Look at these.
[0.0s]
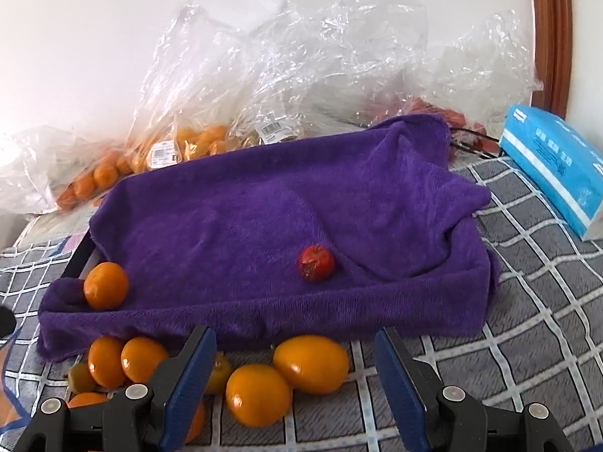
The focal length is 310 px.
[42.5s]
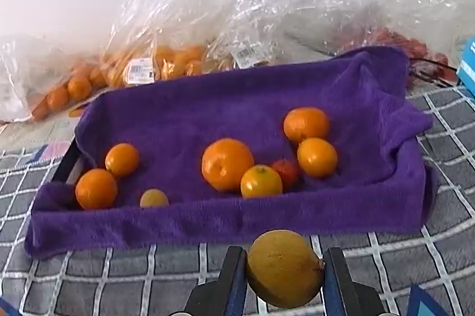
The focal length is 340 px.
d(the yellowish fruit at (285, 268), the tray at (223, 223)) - 14.2 cm.
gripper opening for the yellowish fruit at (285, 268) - 2.3 cm.
